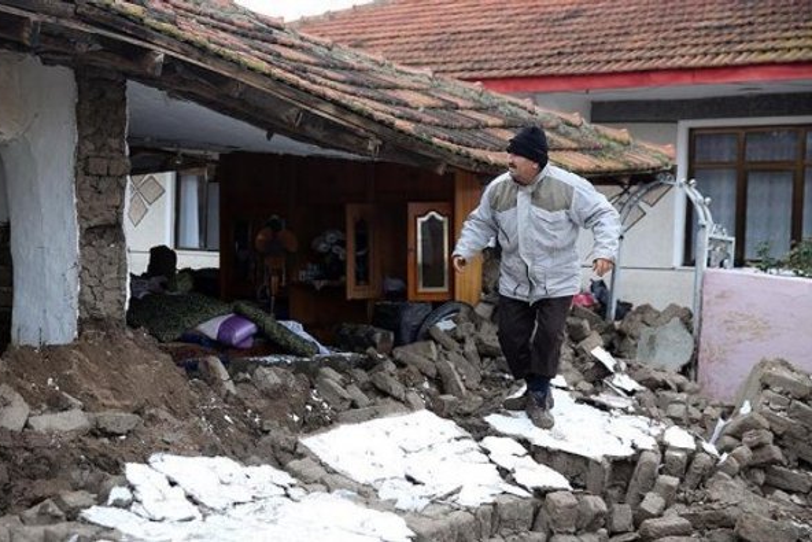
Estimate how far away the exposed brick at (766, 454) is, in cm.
846.9
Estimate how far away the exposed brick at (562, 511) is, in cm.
692.6
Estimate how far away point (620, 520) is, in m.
7.27
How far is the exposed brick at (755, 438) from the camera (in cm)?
856.2
